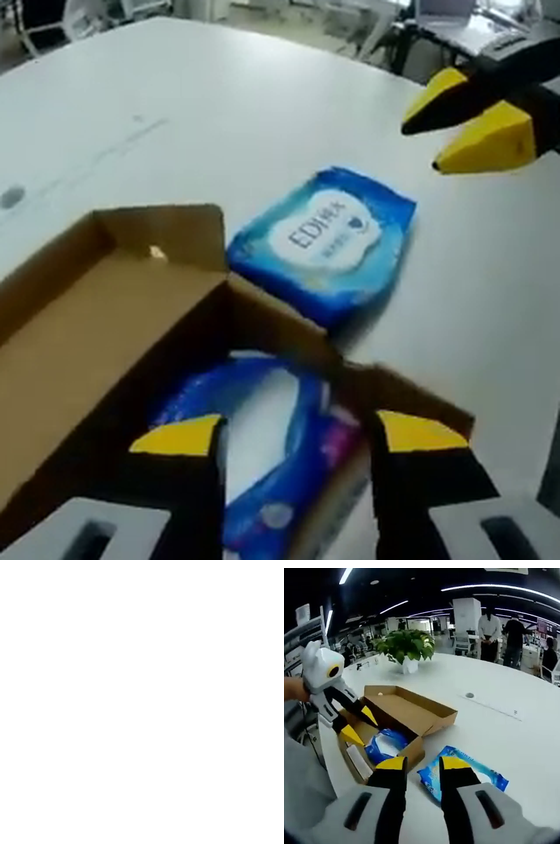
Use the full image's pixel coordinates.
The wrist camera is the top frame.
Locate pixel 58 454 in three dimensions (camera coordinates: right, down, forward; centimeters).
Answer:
(-10.2, 8.1, 13.4)

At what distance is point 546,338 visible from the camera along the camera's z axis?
0.947ft

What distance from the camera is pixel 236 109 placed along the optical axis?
0.50m

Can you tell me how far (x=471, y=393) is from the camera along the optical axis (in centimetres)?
25.6

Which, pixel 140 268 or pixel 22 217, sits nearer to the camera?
pixel 140 268

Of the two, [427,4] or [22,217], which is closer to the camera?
[22,217]

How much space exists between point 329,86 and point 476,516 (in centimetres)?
64.9

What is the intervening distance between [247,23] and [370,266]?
4.14 metres

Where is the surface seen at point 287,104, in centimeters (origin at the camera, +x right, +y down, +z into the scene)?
(1.0, -26.7, 51.9)

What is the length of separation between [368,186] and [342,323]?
5.64 inches

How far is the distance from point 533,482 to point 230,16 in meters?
4.65

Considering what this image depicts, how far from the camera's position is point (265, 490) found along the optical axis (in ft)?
0.52

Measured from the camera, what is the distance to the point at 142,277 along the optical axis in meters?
0.23

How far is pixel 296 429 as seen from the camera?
0.18 meters

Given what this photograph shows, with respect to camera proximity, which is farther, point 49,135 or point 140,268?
point 49,135

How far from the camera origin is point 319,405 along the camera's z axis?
199mm

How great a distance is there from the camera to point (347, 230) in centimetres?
30.5
